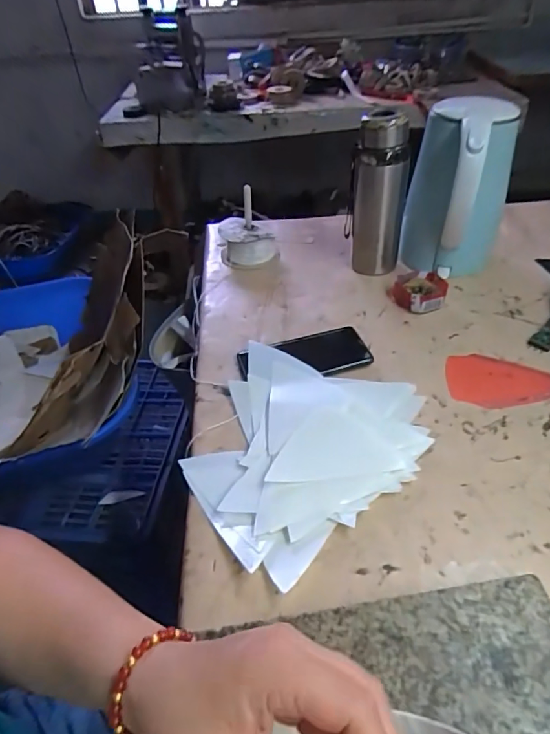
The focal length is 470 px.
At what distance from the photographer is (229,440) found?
1.695 feet

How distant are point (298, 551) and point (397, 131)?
0.533 meters

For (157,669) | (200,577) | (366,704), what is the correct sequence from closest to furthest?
(366,704) → (157,669) → (200,577)

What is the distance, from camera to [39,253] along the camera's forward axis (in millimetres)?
2389

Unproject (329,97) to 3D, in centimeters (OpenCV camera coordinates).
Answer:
(21.7, -106.2, 182.7)

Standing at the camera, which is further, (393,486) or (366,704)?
(393,486)

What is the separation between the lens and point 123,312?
0.681 meters

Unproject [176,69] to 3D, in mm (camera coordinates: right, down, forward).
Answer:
(-425, -1288, 2006)

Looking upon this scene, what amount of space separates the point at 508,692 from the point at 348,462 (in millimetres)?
215

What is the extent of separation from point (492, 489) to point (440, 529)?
0.072 metres

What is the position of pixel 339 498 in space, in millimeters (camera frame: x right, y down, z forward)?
(61, 124, 440)

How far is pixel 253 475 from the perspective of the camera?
47.3 cm

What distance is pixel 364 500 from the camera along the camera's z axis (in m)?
0.439

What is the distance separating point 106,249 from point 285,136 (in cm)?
104.8

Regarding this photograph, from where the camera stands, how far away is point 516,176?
2.264m

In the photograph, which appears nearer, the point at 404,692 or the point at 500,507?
the point at 404,692

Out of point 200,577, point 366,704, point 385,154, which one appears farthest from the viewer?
point 385,154

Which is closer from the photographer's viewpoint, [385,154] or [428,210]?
[385,154]

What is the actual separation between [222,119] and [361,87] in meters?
0.549

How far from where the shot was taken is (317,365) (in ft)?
1.913

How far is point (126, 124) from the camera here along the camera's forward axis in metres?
1.830

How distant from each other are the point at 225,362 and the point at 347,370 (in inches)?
6.25

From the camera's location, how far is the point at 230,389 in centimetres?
56.9
